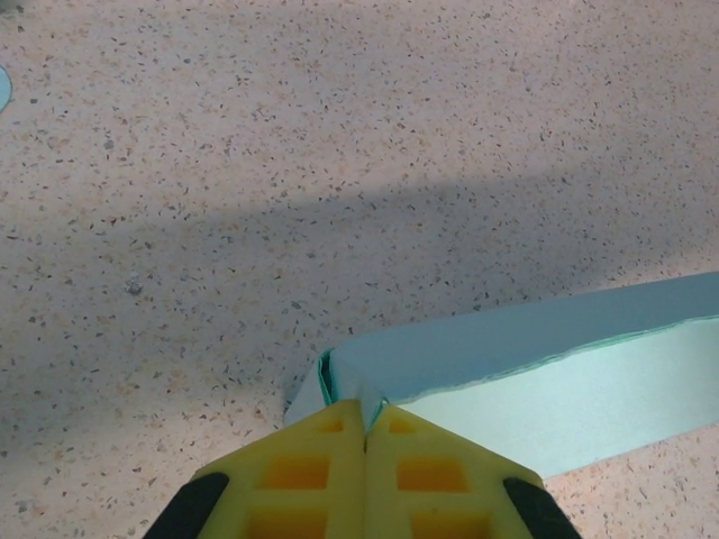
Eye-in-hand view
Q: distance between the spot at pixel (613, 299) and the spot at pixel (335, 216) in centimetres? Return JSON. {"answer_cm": 13.7}
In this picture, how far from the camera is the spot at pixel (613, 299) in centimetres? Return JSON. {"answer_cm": 13.2}
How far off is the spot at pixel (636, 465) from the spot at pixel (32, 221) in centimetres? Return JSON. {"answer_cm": 32.4}
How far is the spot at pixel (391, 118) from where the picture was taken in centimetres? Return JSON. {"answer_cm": 25.6}
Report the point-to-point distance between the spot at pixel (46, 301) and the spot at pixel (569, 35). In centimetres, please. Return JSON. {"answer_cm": 36.8}
